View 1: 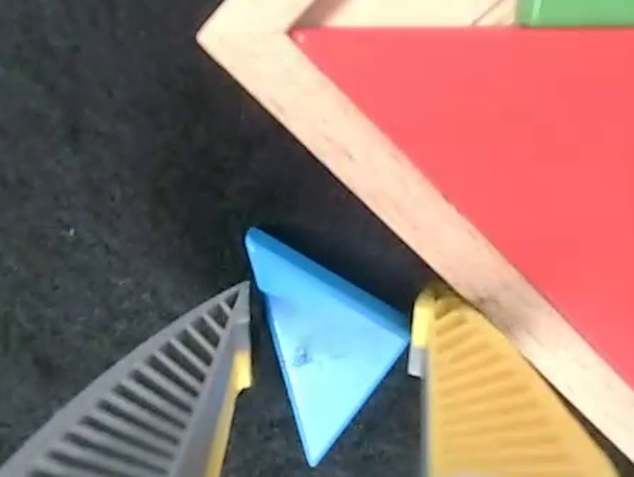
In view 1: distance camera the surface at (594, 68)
96 millimetres.

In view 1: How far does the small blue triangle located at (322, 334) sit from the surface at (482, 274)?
29 millimetres.

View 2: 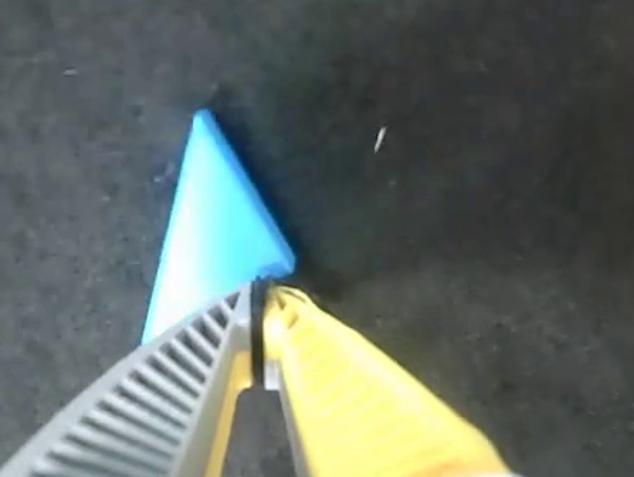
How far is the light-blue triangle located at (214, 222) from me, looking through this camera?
117 millimetres.

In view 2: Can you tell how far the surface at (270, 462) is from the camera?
146 millimetres.

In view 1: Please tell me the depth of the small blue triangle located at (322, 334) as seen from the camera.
115 millimetres.

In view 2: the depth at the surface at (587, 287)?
128 millimetres.

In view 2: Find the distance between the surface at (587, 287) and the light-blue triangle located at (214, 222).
73 millimetres.

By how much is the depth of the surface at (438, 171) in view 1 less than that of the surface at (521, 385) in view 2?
35 millimetres.

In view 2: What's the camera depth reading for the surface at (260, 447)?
145 millimetres.

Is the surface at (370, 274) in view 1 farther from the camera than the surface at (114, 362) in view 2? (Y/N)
N.

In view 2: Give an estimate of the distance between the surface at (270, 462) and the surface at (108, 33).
96 millimetres.

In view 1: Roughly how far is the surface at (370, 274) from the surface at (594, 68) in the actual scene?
49 millimetres.

